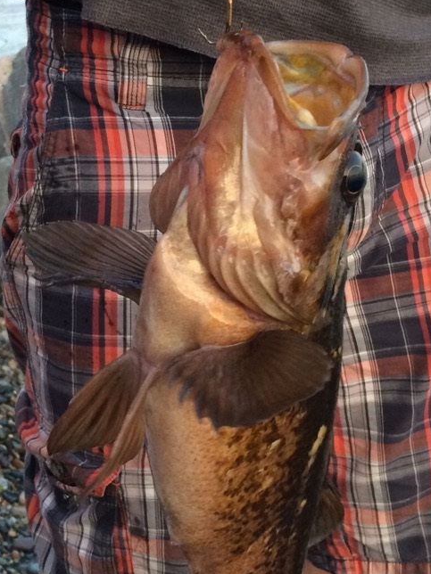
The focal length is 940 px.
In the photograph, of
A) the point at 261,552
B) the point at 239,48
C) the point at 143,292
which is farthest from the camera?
the point at 261,552

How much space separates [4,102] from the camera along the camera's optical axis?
9.28m

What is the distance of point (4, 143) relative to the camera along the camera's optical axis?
9.52 metres

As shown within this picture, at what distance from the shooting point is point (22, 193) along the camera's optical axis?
2.00 m

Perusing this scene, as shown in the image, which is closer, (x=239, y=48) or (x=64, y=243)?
(x=239, y=48)

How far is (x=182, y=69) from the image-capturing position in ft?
6.28

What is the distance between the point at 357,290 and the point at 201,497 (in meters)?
0.73

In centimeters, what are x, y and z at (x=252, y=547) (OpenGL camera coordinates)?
(7, -48, -175)

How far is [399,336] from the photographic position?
2183 mm

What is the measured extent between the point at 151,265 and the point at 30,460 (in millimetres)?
967

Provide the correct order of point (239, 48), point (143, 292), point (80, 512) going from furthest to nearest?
point (80, 512) → point (143, 292) → point (239, 48)

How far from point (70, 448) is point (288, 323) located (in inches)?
15.9

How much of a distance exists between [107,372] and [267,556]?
0.56 meters

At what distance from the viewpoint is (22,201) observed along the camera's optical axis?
1.98 meters

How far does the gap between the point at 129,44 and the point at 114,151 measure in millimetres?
219

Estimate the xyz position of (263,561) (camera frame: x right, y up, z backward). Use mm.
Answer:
(90, -515, -1782)

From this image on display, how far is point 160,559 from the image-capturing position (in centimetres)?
210

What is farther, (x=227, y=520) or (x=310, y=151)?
(x=227, y=520)

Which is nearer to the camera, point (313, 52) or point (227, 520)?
point (313, 52)

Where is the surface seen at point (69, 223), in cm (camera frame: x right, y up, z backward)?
(-24, 10, -152)

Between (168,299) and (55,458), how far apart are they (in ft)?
2.48

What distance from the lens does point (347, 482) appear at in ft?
7.54

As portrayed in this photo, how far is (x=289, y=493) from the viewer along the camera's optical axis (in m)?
1.73
